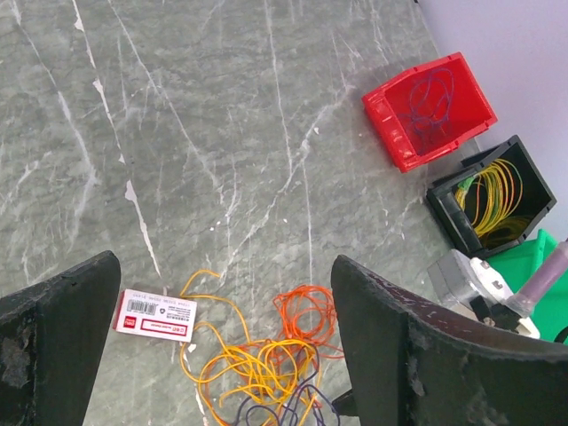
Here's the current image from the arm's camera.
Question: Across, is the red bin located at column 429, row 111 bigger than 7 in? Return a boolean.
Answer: False

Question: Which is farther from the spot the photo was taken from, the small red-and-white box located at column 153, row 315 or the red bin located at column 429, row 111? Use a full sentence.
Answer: Between the small red-and-white box located at column 153, row 315 and the red bin located at column 429, row 111, the object deeper in the scene is the red bin.

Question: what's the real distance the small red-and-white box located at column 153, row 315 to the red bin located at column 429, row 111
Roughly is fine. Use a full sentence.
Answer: The real-world distance between the small red-and-white box located at column 153, row 315 and the red bin located at column 429, row 111 is approximately 20 in.

